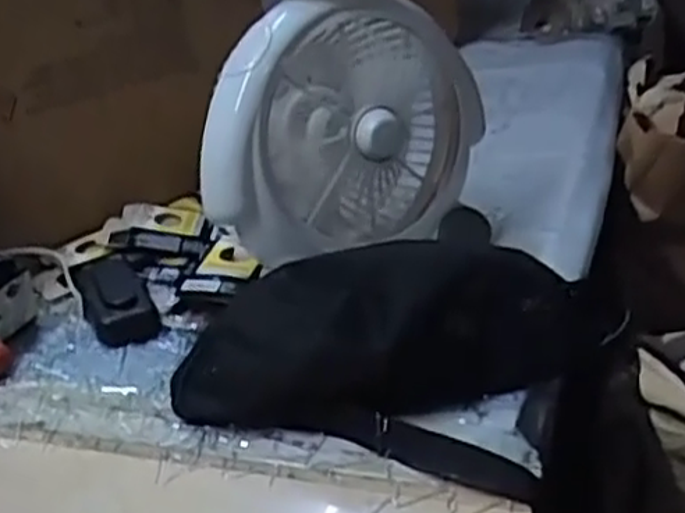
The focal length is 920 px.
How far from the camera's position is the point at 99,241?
2.711 feet

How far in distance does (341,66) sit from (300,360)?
0.336m

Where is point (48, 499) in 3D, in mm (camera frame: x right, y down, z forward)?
(-176, 145, 544)

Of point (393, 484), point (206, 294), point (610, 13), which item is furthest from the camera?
point (610, 13)

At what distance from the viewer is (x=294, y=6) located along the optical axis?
2.176 ft

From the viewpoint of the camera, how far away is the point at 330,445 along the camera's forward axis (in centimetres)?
57.0

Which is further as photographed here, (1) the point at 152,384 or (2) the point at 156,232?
(2) the point at 156,232

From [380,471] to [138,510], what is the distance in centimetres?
14.2

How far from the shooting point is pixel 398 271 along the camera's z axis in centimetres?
58.2

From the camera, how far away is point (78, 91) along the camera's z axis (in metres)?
0.820

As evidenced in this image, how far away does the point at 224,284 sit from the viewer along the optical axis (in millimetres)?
708

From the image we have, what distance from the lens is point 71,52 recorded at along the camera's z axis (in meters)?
0.791

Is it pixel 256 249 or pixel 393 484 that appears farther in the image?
pixel 256 249

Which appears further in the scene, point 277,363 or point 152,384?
point 152,384

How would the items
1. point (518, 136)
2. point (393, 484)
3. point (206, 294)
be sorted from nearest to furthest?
point (393, 484) < point (206, 294) < point (518, 136)

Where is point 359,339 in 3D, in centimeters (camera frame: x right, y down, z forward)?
(1.1, 5.1, 56.2)

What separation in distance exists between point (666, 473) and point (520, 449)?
0.248 metres

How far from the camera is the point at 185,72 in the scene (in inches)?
34.92

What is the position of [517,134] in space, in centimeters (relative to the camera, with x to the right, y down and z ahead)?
(20.1, -14.1, 105.9)

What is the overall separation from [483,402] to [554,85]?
65.2cm

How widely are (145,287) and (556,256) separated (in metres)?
0.342

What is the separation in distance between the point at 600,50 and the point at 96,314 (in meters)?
0.806

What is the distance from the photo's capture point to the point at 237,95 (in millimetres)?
679
